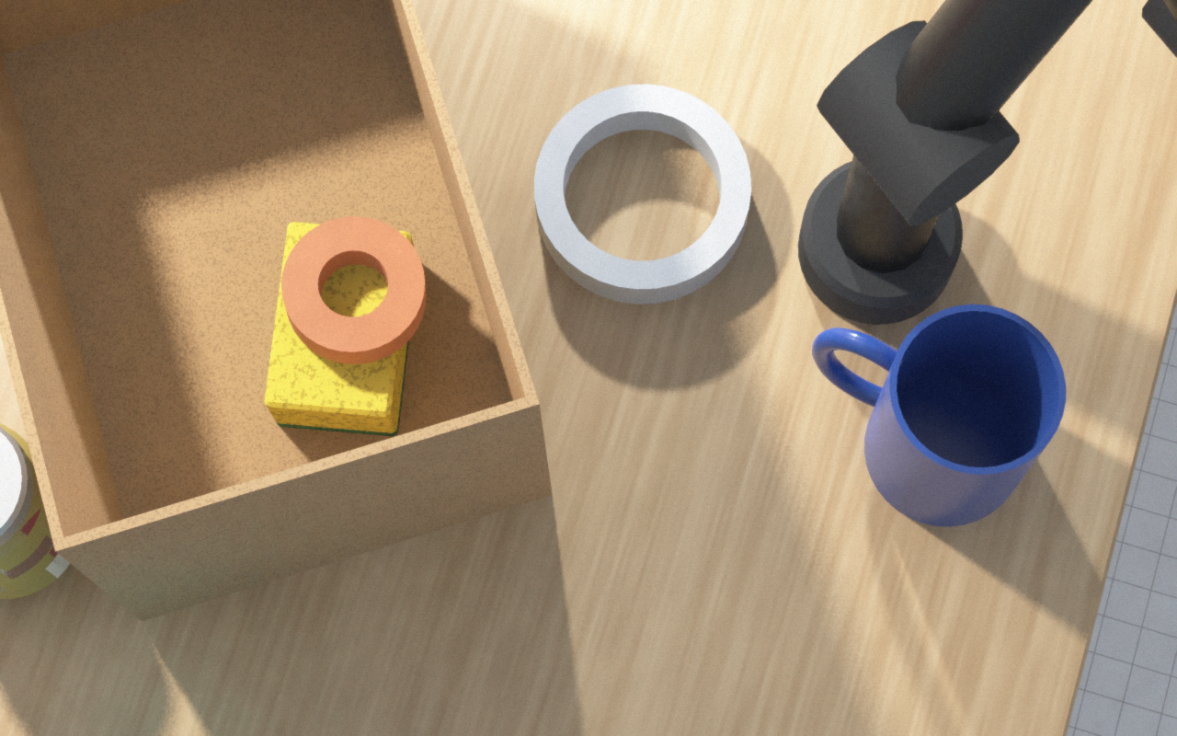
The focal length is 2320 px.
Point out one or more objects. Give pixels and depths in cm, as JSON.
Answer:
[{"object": "mug", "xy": [954, 407], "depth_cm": 109.8}]

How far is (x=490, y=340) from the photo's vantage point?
3.647 ft

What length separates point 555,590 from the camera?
42.60 inches

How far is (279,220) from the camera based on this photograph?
113.0cm

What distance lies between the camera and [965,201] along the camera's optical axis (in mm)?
1130

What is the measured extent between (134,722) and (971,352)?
1.377 feet

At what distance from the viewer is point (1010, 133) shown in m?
0.939

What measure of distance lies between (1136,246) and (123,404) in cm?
49.2

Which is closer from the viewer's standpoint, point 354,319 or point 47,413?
point 47,413

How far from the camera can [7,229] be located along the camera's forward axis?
1010 mm

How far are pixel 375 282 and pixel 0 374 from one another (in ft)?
0.629

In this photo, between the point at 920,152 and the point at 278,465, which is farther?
the point at 278,465

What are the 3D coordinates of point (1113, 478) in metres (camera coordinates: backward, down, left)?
(-1.092, 0.052, -0.247)

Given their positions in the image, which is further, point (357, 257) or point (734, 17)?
point (734, 17)

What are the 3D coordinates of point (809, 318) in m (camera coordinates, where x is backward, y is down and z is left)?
(-1.115, -0.024, -0.106)

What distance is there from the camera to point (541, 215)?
1.106 m

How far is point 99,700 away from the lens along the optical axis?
107.1 centimetres

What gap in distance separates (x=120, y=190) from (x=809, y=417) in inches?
13.89
